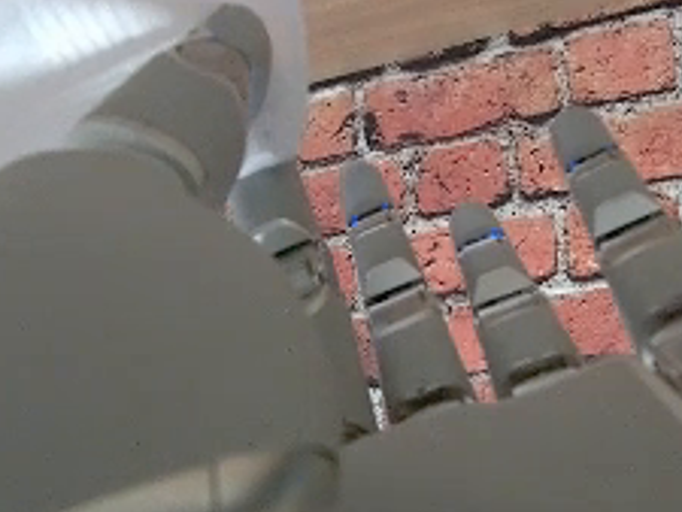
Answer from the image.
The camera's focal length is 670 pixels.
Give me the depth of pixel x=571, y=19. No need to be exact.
around 60 cm
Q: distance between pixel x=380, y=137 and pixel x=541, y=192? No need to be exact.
around 16 cm
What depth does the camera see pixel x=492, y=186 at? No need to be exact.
around 63 cm
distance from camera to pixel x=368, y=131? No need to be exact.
around 66 cm
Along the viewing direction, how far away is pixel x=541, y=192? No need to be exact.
around 62 cm
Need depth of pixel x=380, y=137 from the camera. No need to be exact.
around 66 cm
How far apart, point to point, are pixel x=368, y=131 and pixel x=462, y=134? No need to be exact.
around 9 cm
